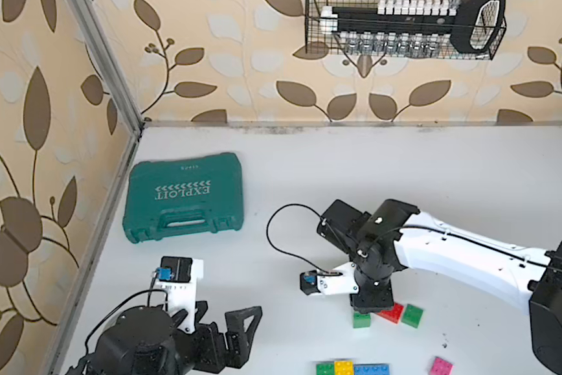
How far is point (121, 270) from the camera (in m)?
0.977
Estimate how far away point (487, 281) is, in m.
0.538
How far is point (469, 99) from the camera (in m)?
1.205
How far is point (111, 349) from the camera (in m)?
0.463
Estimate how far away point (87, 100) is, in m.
1.059
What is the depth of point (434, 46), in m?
0.894
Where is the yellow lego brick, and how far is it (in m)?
(344, 369), 0.813 m
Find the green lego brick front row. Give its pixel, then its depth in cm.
(325, 372), 81.3 cm
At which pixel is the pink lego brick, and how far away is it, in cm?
(440, 370), 83.2 cm
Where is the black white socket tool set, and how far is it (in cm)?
(471, 21), 84.8 cm
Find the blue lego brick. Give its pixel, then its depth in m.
(363, 374), 0.827 m
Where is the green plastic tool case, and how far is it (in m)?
(204, 194), 1.034 m
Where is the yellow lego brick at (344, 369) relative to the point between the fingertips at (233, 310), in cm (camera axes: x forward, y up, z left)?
12.8, -13.8, -16.3
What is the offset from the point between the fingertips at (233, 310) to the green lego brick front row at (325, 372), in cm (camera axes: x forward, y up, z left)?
12.9, -14.3, -13.0
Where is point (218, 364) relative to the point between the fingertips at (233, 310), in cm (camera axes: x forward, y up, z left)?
-10.6, -3.5, -0.4
